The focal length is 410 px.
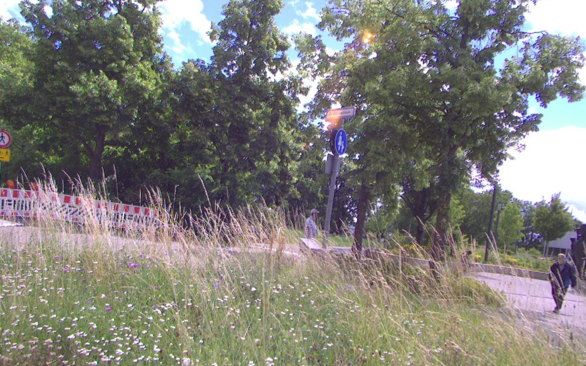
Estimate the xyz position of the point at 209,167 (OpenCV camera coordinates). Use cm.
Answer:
(-320, -58, 1540)

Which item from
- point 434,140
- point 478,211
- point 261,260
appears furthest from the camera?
point 478,211

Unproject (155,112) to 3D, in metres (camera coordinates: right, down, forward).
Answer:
(-5.91, -2.91, 17.50)

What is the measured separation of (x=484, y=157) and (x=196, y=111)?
37.9 feet

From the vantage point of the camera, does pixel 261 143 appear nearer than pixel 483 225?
Yes

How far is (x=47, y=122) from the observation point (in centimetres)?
1901

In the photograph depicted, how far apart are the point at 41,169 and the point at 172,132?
25.2ft

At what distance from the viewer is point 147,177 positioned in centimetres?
1693

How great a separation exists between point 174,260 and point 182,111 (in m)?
12.6

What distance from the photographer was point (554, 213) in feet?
105

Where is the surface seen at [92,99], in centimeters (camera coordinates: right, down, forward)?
(-714, -283, 1440)

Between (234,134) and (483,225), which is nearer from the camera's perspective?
(234,134)

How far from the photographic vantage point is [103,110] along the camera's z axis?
1478cm

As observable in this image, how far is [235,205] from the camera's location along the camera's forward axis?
17.8 m

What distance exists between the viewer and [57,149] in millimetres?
20310

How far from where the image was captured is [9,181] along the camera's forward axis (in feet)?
59.7

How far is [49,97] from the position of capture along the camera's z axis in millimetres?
15857

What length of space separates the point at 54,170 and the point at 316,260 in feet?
58.7

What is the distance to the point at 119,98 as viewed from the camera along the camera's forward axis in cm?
1517

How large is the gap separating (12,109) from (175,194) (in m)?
7.13

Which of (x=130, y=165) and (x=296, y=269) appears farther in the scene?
(x=130, y=165)

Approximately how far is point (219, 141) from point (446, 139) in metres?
11.1

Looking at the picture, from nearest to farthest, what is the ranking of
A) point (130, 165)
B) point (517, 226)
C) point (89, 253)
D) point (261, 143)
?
point (89, 253) < point (261, 143) < point (130, 165) < point (517, 226)
